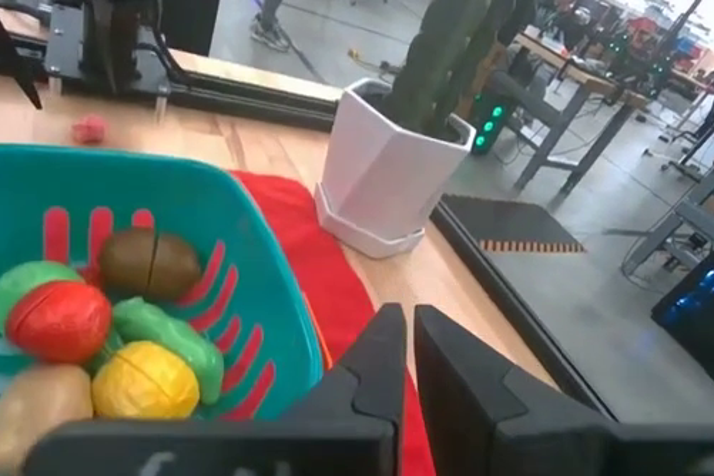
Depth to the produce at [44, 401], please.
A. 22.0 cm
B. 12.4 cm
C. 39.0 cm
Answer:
A. 22.0 cm
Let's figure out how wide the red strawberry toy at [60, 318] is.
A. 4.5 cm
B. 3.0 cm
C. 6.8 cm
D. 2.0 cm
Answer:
A. 4.5 cm
